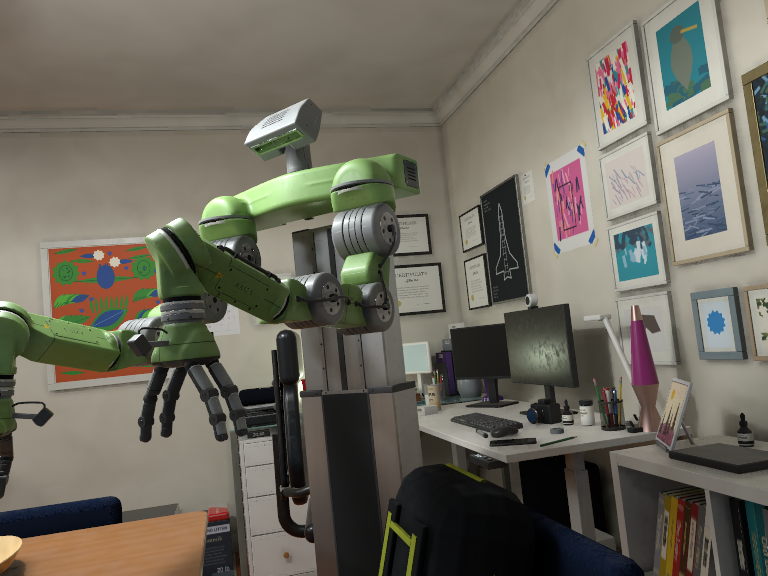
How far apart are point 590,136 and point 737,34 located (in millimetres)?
782

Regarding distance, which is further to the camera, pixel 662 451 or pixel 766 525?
pixel 662 451

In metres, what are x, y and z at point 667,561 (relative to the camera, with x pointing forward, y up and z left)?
(1.724, -0.737, -0.764)

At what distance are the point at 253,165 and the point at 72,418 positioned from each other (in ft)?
5.84

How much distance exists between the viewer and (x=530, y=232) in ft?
10.38

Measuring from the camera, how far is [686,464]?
1.66 meters

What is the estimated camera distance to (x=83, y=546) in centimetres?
132.7

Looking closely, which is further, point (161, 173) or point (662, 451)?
point (161, 173)

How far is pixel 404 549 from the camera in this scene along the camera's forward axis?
3.322 feet

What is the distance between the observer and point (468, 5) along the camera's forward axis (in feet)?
9.53

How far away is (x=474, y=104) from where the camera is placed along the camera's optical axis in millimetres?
3702

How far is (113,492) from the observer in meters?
3.55

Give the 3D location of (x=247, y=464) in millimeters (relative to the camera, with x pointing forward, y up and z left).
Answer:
(3096, -855, 661)

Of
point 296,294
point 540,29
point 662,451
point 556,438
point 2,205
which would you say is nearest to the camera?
point 296,294

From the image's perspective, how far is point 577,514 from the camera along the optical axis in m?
2.11

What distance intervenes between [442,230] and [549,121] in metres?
1.38

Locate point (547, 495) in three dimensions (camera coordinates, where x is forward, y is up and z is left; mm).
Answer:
(2968, -963, -759)

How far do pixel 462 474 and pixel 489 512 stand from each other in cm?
12.6

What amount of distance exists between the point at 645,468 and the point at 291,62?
2.56 meters

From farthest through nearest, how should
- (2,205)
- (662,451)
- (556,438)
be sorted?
(2,205) → (556,438) → (662,451)

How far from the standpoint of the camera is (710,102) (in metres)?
1.95

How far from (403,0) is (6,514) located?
95.44 inches
